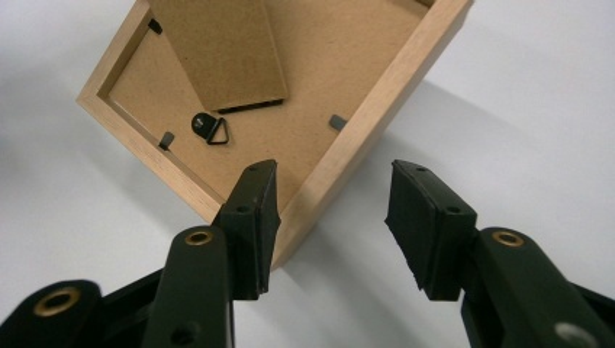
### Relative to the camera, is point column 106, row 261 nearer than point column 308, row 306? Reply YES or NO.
NO

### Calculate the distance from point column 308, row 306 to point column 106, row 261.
The distance is about 10.1 cm.

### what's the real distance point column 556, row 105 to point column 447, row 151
About 6.5 cm.

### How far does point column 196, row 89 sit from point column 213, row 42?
The distance is about 1.9 cm.

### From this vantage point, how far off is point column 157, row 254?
Its depth is about 15.0 cm.

